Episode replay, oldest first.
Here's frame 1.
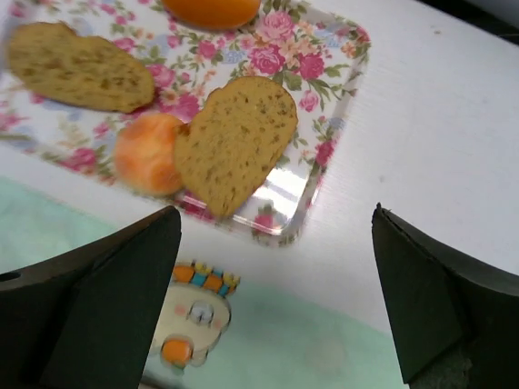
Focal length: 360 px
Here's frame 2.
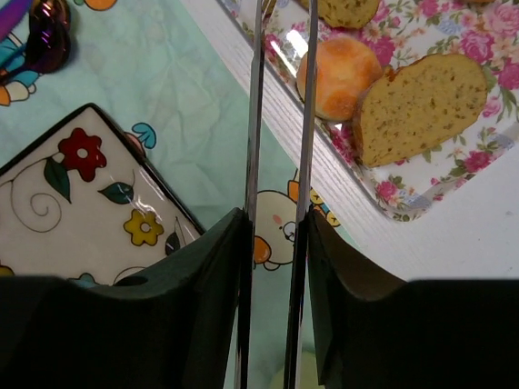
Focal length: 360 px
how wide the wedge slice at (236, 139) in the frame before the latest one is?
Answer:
7.3 cm.
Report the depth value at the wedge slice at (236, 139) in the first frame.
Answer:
27.2 cm.
